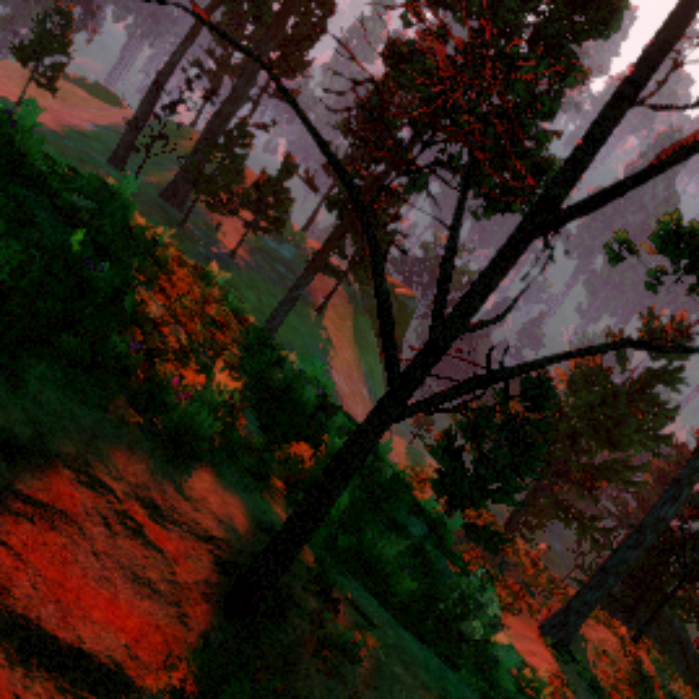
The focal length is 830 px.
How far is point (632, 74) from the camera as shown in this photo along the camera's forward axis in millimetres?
3275

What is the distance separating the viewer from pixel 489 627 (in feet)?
66.3

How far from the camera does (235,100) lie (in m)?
44.6

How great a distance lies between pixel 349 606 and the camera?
199 inches

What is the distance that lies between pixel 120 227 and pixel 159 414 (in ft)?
10.8

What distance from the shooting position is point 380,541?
6.20 m

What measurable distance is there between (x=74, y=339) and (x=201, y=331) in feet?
8.32

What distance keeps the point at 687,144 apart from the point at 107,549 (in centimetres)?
298

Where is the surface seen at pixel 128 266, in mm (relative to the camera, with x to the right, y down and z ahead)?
(-1751, -646, 6370)

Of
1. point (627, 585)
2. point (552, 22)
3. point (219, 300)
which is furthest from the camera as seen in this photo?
point (627, 585)

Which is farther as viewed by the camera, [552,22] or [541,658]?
[552,22]

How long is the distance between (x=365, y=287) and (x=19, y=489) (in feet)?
181

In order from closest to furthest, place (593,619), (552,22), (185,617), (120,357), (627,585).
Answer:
1. (185,617)
2. (120,357)
3. (593,619)
4. (552,22)
5. (627,585)

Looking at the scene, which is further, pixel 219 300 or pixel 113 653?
pixel 219 300

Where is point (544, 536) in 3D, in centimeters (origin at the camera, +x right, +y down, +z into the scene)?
(1786, 1764, 7971)

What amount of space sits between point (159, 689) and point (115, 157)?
146 ft

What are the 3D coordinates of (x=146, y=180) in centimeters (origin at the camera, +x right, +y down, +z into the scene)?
(-1228, -1003, 4875)

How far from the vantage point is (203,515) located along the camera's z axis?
4581mm

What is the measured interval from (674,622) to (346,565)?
1452 inches

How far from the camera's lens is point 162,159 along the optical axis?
5479cm

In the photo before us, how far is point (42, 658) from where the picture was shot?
3125 mm

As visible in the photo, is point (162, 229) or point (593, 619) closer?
point (162, 229)

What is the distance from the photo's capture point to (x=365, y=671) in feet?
14.9
